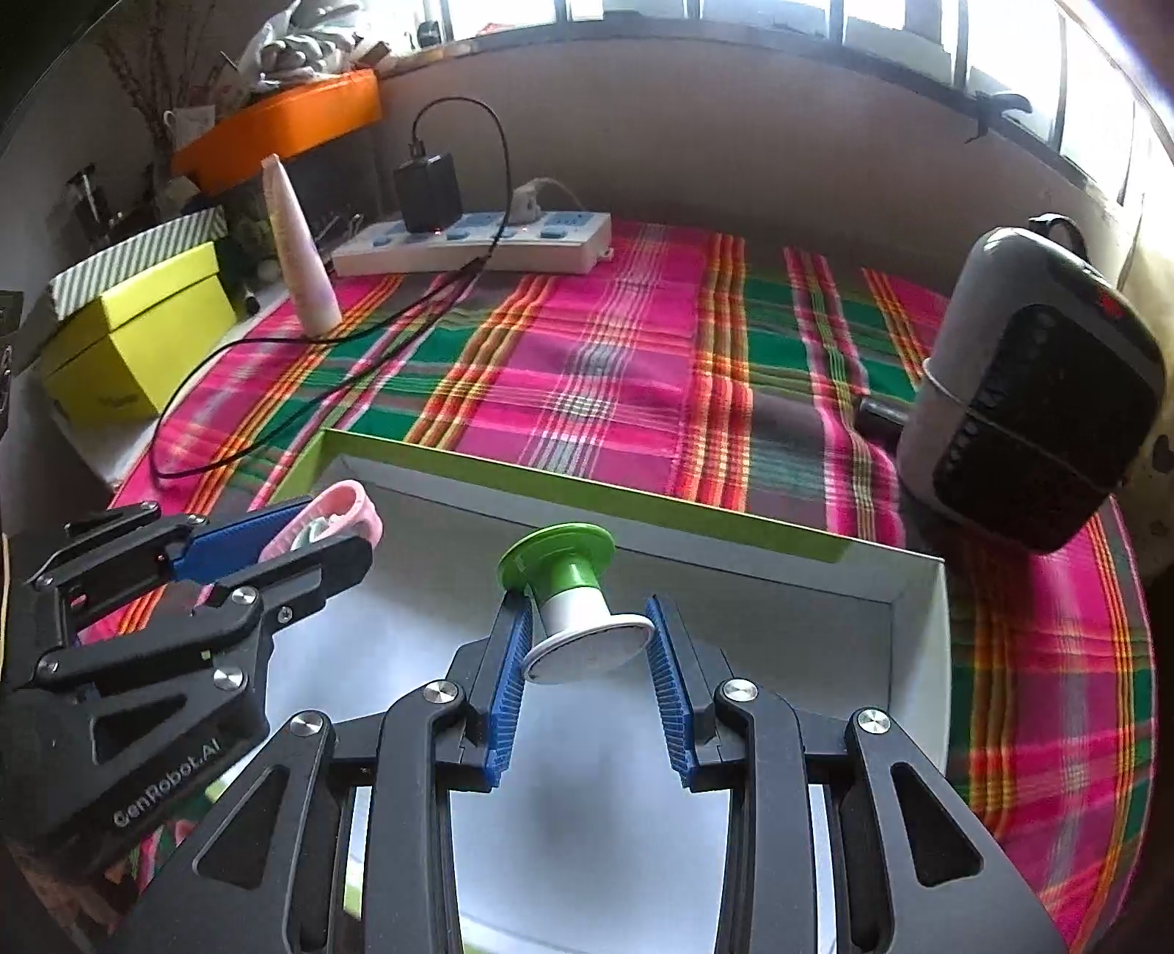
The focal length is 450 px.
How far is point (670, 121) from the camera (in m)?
0.33
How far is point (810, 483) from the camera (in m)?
0.18
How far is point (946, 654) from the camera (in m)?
0.09
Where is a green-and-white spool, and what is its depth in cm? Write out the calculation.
Pixel: (560, 564)
Edge pixels: (556, 525), (595, 674)
Span in pixels = √((595 - 556)² + (674 - 525)²) = 154 px
Physical span ≈ 3.9 cm
Distance = focal length · physical span / span in pixels = 450 · 3.9 / 154 = 11.4 cm
